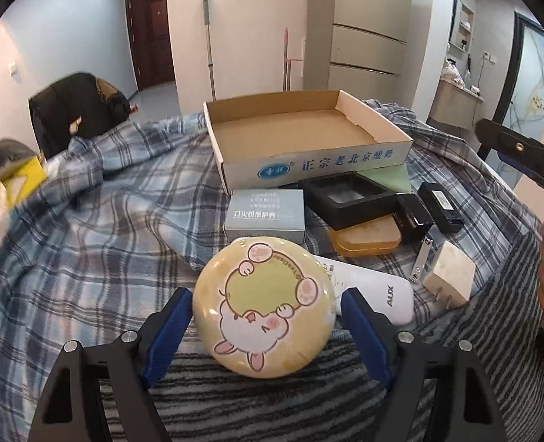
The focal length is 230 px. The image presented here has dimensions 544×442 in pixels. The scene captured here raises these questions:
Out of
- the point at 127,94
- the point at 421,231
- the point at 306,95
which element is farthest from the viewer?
the point at 127,94

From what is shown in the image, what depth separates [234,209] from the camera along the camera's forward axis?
0.187 m

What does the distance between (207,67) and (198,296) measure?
5.514 ft

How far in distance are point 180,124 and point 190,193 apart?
0.183 meters

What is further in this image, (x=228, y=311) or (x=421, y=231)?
(x=421, y=231)

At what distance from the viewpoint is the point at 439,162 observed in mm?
304

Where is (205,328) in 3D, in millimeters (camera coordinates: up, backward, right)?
(-47, -88, -29)

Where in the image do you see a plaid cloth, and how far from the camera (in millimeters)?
(101,216), 205 millimeters

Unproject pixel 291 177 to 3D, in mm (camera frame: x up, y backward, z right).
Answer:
(44, -225, 20)

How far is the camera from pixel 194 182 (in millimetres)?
236

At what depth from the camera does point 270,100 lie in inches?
13.12

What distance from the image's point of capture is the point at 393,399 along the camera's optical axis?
40mm

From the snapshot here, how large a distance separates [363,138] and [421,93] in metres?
1.627

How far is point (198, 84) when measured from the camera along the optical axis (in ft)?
4.490

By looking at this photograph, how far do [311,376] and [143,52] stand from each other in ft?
15.022

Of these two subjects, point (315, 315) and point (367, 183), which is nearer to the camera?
point (315, 315)

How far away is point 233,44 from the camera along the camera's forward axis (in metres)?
1.199

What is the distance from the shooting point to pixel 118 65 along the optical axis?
2.275 m
